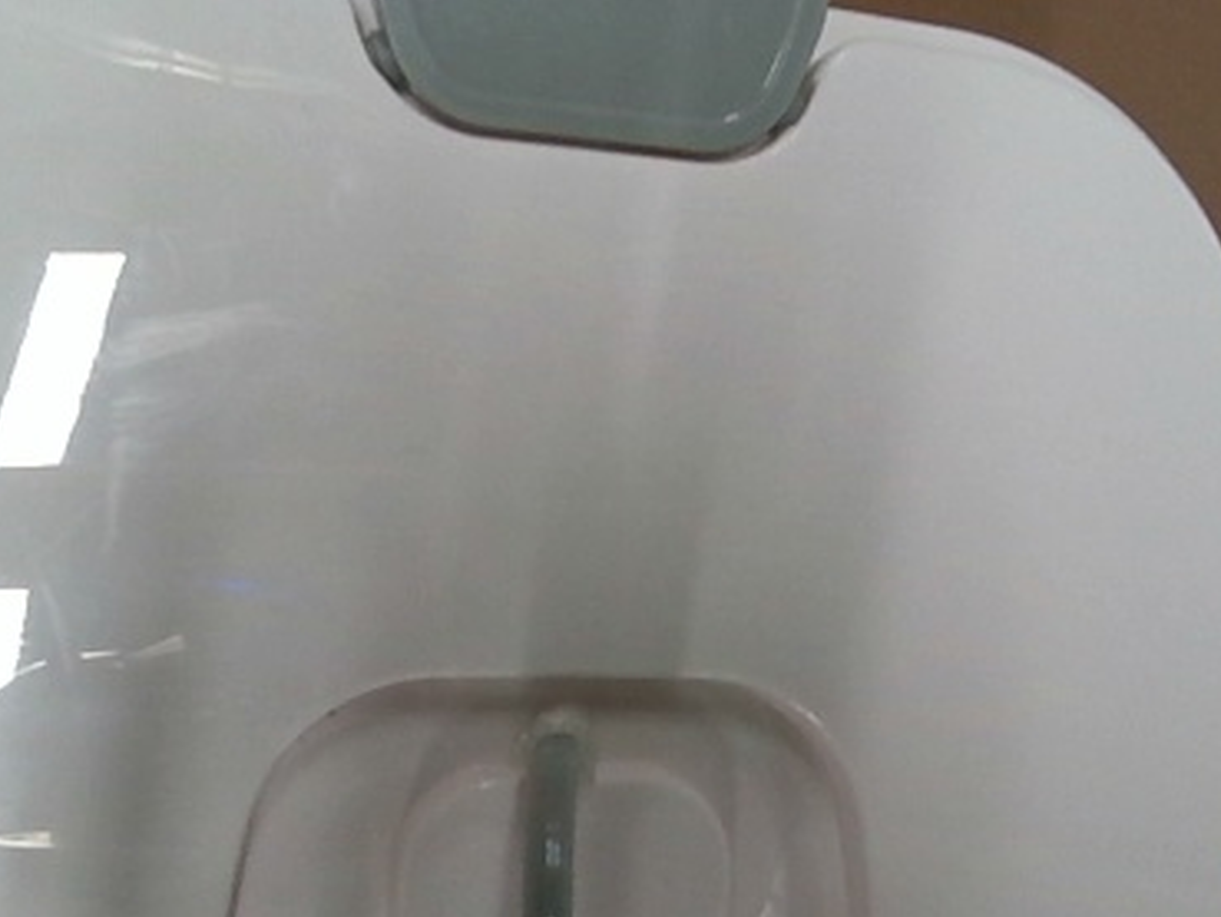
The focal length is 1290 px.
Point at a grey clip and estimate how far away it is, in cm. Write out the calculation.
Position in the image: (524, 24)
Edge pixels: (374, 1), (805, 70)
Apparent size = sqrt((805 - 374)^2 + (70 - 1)^2) = 436 px
Physical size ≈ 5.8 cm
Depth = focal length * physical size / apparent size = 1290 * 5.8 / 436 = 17.2 cm
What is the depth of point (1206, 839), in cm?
20.0
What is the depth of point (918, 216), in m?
0.188
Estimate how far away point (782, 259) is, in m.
0.187
